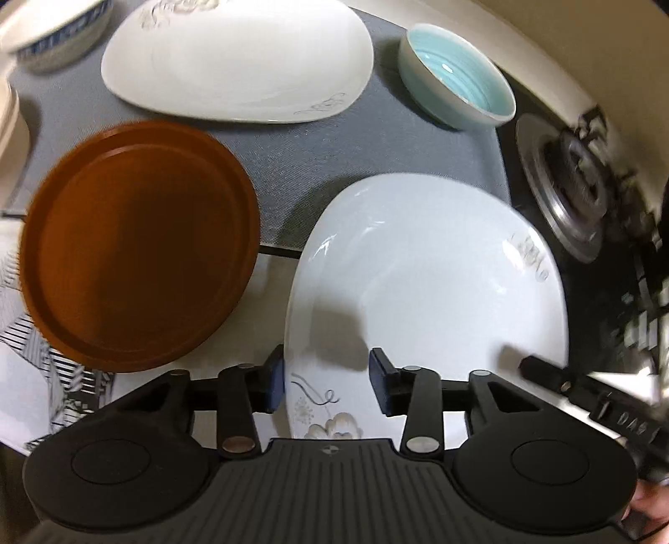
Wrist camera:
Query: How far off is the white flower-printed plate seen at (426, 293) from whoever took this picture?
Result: 18.8 cm
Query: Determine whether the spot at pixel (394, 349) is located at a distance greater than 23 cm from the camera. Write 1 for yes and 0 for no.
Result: 0
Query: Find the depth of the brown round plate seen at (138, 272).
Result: 14.5 cm
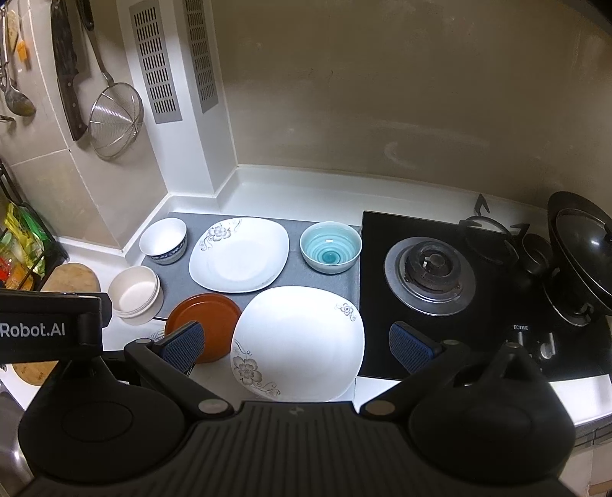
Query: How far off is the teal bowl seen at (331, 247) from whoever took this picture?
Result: 60.1 cm
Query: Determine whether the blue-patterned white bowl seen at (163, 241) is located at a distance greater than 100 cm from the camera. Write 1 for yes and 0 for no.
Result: 0
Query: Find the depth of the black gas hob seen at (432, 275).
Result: 50.0 cm
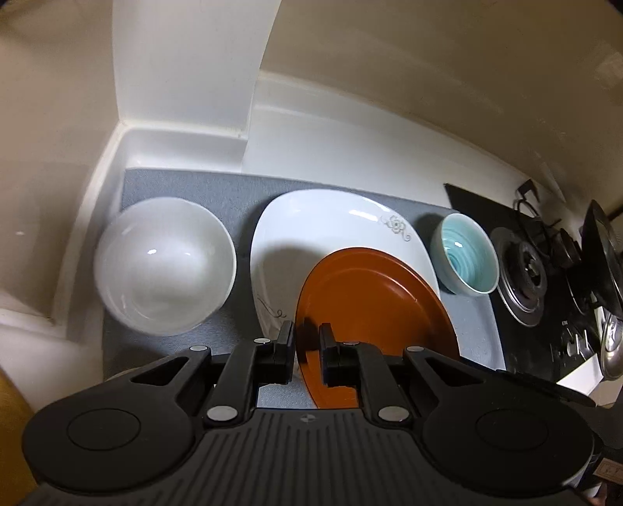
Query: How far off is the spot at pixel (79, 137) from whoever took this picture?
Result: 16.7 cm
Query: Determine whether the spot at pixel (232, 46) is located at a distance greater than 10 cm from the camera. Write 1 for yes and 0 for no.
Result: 1
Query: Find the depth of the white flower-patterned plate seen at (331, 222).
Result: 33.6 cm
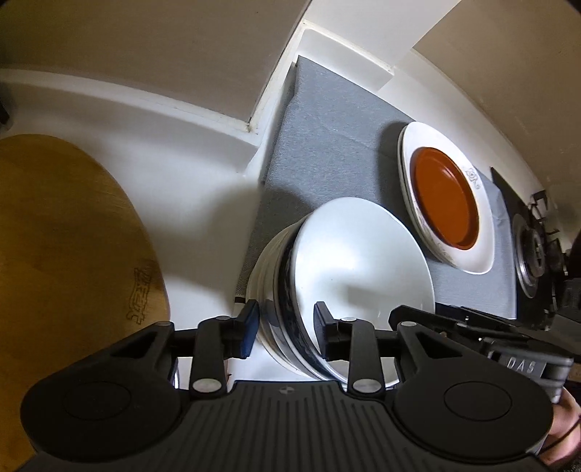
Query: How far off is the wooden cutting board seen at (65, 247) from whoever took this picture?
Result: 16.5 cm
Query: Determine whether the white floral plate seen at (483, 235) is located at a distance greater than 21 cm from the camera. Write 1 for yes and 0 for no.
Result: 1
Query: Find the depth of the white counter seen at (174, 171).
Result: 22.0 cm
